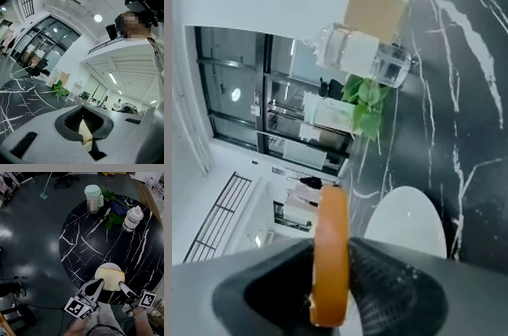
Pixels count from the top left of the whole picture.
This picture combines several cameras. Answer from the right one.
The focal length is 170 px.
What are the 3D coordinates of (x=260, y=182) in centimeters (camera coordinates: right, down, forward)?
(-262.5, 52.3, 522.2)

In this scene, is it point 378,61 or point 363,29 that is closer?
point 378,61

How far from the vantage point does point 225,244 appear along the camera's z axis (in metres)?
3.929

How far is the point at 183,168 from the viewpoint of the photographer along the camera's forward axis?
13.039 feet

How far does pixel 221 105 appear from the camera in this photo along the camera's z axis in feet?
12.647

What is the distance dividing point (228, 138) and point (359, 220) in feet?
18.425

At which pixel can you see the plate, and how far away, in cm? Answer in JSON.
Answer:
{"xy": [408, 220], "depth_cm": 15.6}

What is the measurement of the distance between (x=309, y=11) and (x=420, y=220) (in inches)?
126.23

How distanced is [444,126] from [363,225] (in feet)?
0.673

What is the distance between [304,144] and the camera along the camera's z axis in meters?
4.396

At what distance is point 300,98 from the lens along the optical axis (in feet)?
11.745

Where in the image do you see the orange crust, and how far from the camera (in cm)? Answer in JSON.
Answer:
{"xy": [329, 251], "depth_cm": 9.6}

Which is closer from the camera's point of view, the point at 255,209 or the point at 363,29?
the point at 363,29

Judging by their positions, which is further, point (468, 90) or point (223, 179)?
point (223, 179)

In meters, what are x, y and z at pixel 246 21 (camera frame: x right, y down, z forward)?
(-1.662, -2.620, 2.126)

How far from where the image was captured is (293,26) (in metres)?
2.216

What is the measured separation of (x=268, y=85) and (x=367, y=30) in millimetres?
2430

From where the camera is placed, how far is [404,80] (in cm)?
28.4

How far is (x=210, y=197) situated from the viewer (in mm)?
4377
